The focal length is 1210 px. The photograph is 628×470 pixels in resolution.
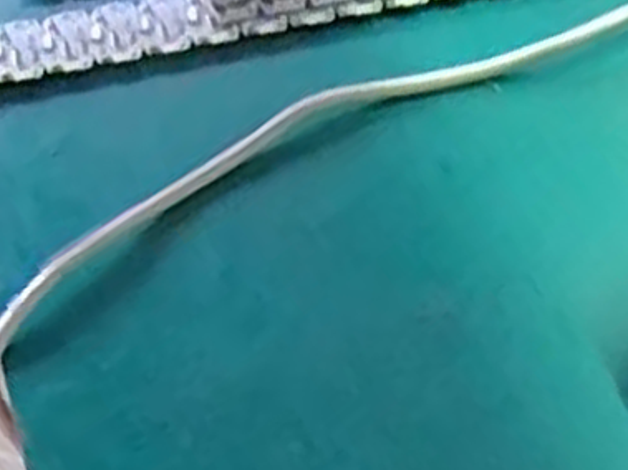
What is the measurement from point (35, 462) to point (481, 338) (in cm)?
14.0

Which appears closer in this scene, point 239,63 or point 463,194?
point 463,194

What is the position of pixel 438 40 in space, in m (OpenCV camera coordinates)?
(0.047, -0.074, 0.456)

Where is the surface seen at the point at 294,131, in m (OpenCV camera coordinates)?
(-0.007, -0.036, 0.426)

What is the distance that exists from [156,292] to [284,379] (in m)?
0.055

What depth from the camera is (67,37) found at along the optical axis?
45.7cm

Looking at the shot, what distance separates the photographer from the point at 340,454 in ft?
1.173

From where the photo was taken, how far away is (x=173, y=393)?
1.228 feet

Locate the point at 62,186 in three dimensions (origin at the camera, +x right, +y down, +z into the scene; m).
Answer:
(-0.088, -0.017, 0.431)

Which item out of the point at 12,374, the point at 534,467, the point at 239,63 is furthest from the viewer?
the point at 239,63

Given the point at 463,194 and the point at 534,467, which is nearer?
the point at 534,467

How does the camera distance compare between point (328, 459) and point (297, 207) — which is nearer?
point (328, 459)

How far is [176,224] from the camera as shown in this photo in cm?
41.2

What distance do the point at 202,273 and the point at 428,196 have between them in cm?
8.0

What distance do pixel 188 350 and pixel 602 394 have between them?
12.9cm

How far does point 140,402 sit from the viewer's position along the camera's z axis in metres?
0.374

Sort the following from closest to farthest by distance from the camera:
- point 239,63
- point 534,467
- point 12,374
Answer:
point 534,467
point 12,374
point 239,63

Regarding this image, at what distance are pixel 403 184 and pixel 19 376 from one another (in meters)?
0.140

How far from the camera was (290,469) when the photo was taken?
35.6 cm

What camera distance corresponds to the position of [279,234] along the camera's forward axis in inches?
15.89

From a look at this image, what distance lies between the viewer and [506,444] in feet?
1.159

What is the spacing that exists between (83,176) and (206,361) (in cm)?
9.4

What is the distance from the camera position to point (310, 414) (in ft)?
1.199
